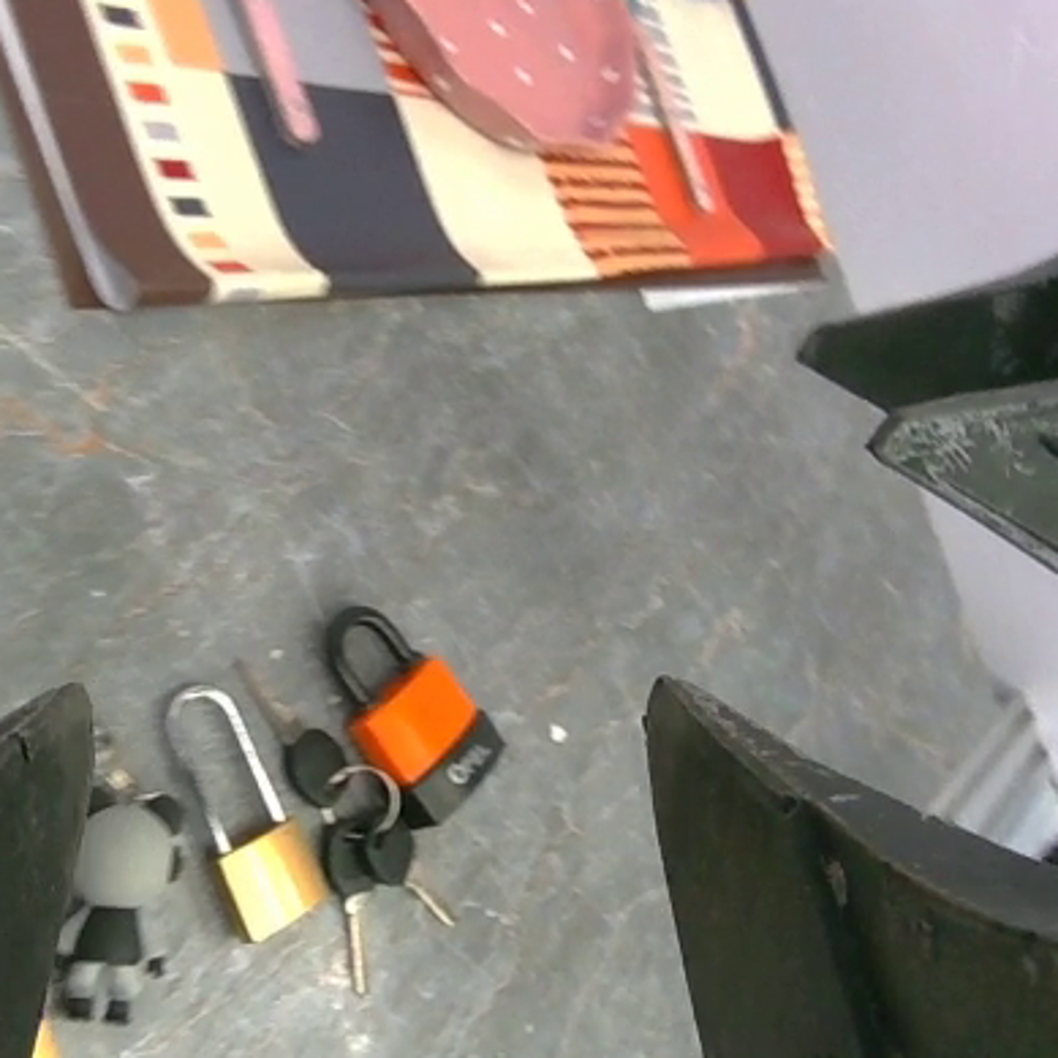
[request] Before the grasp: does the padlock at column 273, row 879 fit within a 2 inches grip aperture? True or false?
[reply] True
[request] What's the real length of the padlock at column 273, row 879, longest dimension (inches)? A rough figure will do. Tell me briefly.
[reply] Best guess, 3 inches.
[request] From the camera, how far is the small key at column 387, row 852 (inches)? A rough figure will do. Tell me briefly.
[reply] It's about 13 inches away.
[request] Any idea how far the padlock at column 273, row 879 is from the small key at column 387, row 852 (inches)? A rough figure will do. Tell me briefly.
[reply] I'd say 2 inches.
